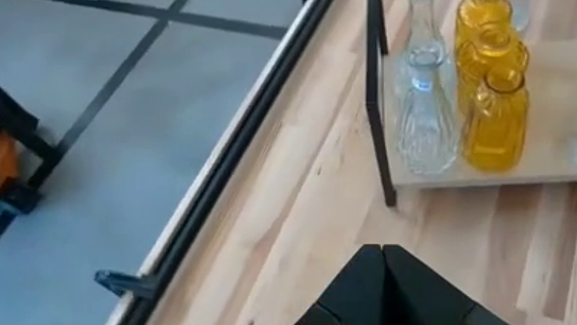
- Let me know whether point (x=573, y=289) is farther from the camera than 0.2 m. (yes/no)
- Yes.
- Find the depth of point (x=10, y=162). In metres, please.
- About 1.82 m.
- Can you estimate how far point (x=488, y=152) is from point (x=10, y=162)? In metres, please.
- About 1.82 m.
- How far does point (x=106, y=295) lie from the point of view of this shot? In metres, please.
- About 1.56 m.
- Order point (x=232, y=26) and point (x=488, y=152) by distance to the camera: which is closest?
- Point (x=488, y=152).
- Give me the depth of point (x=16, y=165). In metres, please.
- About 1.89 m.
